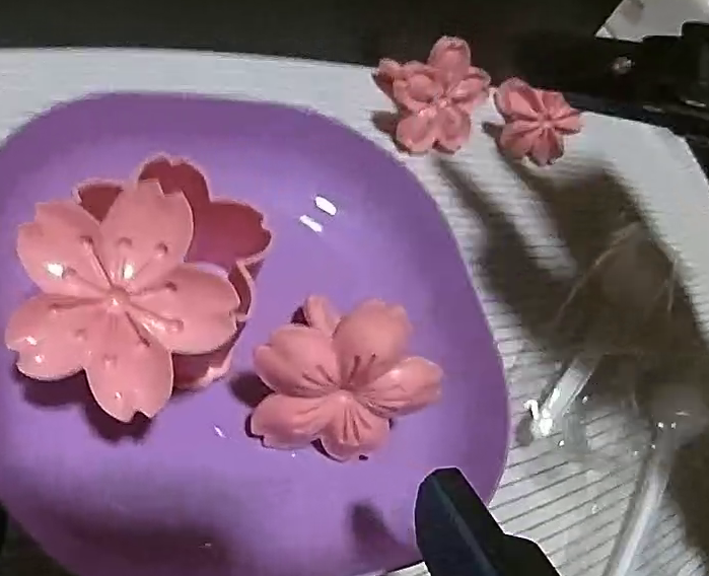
1. Which one is deeper in the image, point (391, 29) or the darker pink flower cup seen at (213, 216)? Answer in a sentence.
Point (391, 29) lies farther out.
2. Which one is deeper in the image, the purple dish seen at (426, 262) or the large pink flower seen at (116, 297)? Answer in a sentence.
The purple dish lies farther out.
3. Which one is deeper in the image, the smaller pink flower seen at (339, 387) or point (94, 50)? Answer in a sentence.
Point (94, 50) lies farther out.
4. Which one is deeper in the image, point (443, 544) or point (434, 4)? Answer in a sentence.
Point (434, 4) lies farther out.
